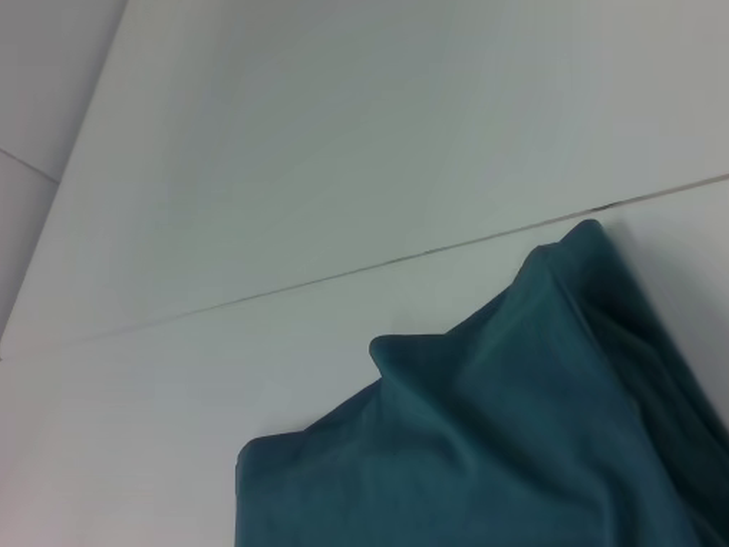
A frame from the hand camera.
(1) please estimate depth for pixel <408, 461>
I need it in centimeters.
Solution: Pixel <408, 461> sits about 44.2 cm away.
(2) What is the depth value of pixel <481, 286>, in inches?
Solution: Pixel <481, 286> sits about 18.6 in away.
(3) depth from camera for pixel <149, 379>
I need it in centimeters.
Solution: 66.5 cm from the camera.
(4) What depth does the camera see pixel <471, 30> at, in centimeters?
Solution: 58.6 cm from the camera.
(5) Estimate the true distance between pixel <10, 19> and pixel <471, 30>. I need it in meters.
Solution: 0.636 m
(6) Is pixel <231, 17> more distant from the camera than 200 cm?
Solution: No
